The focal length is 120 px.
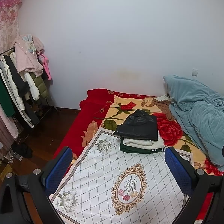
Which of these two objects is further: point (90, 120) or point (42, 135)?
point (42, 135)

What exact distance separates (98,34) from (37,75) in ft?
3.158

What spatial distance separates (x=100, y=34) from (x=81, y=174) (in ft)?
4.665

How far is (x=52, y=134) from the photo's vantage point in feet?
5.247

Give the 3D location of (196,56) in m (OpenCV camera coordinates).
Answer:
(0.996, -0.674, 0.971)

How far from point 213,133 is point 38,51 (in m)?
2.319

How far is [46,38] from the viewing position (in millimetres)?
1248

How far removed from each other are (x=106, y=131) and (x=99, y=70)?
0.835 meters

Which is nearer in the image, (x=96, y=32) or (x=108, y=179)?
(x=108, y=179)

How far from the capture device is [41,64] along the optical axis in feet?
4.724

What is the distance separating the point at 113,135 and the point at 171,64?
41.33 inches

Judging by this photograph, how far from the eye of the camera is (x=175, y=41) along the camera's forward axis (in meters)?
0.959

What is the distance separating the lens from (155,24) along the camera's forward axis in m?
0.908

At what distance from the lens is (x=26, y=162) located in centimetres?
117.9

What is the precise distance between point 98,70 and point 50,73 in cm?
88.1

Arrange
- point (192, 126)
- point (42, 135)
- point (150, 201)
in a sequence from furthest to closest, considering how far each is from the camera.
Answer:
point (42, 135)
point (192, 126)
point (150, 201)

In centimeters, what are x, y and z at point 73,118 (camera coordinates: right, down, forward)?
(-64.7, 10.7, 186.8)

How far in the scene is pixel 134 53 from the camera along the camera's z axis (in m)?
1.199

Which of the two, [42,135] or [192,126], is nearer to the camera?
[192,126]

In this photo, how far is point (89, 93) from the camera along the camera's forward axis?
161.6cm

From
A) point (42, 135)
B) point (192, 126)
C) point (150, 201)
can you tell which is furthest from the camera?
point (42, 135)

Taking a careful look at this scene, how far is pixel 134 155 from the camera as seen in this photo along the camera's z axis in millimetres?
839

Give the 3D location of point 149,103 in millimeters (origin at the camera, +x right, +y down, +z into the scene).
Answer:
(463, -107, 1369)
